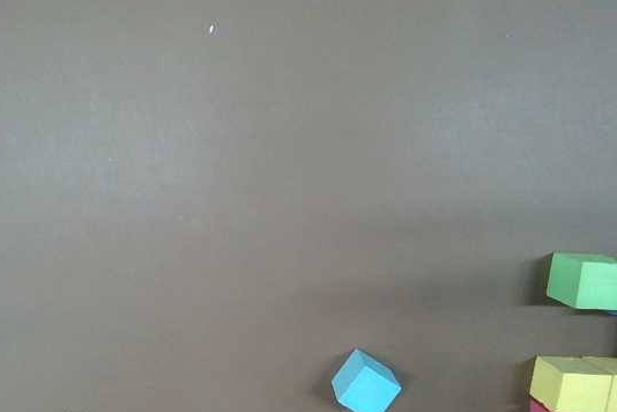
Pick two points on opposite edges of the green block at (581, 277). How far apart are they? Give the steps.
Real span ≈ 6.9 cm
Endpoints: (580, 309), (583, 254)
Span in the image = √((583 - 580)² + (309 - 254)²) = 55 px
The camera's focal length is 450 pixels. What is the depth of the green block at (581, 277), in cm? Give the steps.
Distance from the camera = focal length × real span / span in the image = 450 × 6.9 / 55 = 56.5 cm
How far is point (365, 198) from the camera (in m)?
0.586
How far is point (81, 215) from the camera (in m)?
0.601
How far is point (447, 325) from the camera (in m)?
0.618
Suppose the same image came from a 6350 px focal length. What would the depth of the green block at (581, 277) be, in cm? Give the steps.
Distance from the camera = focal length × real span / span in the image = 6350 × 6.9 / 55 = 796.6 cm
